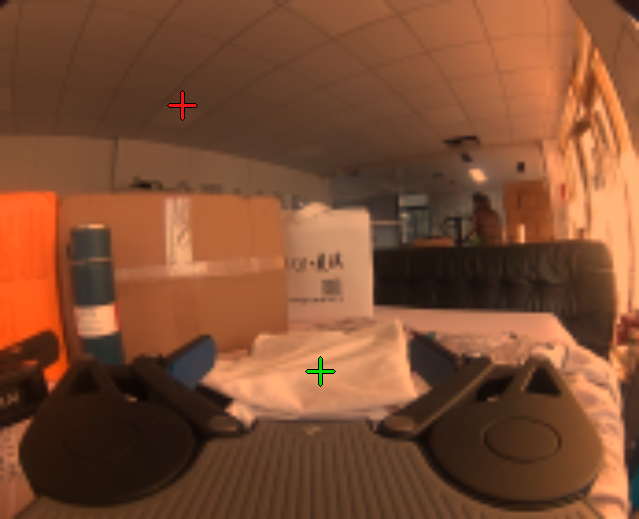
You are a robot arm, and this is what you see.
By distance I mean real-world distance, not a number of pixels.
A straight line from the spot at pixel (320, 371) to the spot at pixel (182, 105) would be 3.4 meters long.
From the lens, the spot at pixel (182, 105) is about 2.8 meters away.
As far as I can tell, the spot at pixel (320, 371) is 0.3 meters from the camera.
